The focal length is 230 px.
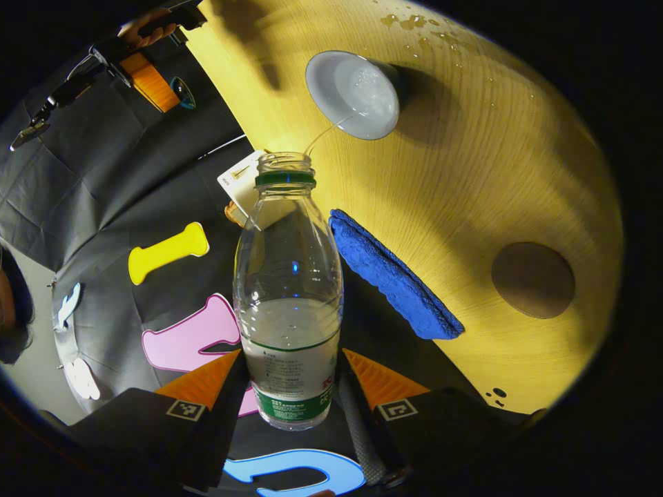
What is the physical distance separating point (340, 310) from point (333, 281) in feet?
0.07

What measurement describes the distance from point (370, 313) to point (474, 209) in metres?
0.36

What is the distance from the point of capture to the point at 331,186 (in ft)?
1.29

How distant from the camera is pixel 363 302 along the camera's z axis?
475mm

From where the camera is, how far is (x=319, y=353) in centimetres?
10.1

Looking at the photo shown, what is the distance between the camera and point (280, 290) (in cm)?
9.2

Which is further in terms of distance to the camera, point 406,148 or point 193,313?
point 193,313

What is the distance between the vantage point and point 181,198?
25.15 inches

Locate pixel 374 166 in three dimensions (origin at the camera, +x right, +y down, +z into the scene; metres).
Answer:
(0.053, -0.106, 0.237)

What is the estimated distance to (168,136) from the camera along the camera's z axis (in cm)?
50.1

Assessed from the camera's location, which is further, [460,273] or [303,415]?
[460,273]

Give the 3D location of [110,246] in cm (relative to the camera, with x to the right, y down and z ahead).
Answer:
(-81.8, -1.3, 51.9)

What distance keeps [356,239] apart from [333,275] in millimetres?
320

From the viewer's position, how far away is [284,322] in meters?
0.09

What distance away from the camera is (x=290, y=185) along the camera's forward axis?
94mm

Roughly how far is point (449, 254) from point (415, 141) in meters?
0.14

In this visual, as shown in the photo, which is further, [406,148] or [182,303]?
[182,303]
